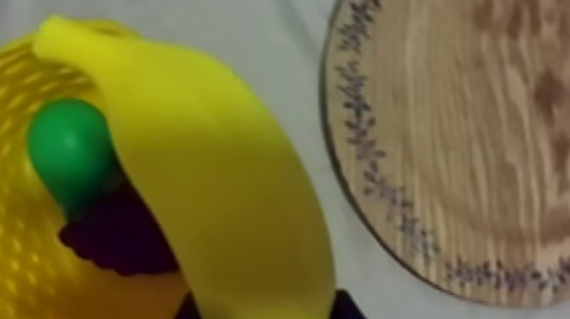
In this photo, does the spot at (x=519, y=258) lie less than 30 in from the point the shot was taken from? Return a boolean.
true
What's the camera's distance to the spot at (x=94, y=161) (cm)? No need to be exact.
Somewhere near 34 cm.
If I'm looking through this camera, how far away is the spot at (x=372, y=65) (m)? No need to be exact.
Its depth is about 0.37 m.
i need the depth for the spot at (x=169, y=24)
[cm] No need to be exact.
40 cm from the camera.
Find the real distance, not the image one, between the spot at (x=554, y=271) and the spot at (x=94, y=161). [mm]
They're about 355 mm apart.
